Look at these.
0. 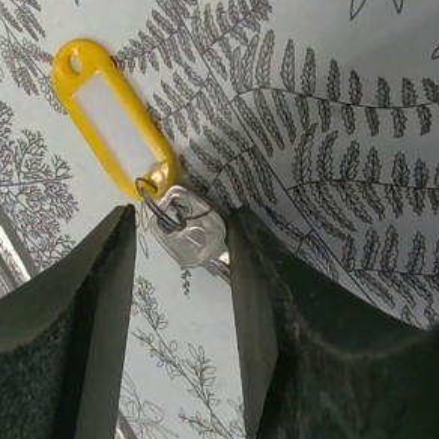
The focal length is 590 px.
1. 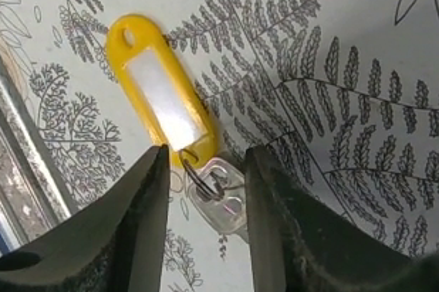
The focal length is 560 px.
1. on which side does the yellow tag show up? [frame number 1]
left
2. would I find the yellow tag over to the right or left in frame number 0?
left
